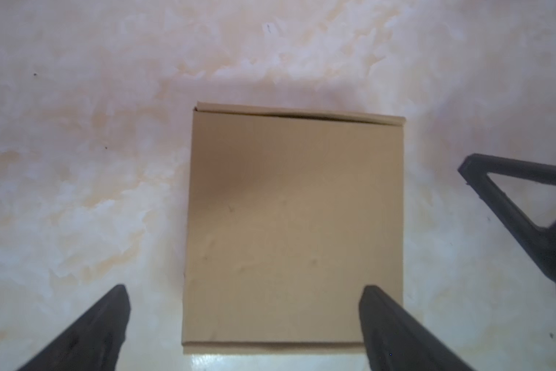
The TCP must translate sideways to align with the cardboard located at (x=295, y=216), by 0.04 meters to the right.
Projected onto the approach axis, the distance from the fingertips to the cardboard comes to 0.08 meters.
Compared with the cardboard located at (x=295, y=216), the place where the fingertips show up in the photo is lower.
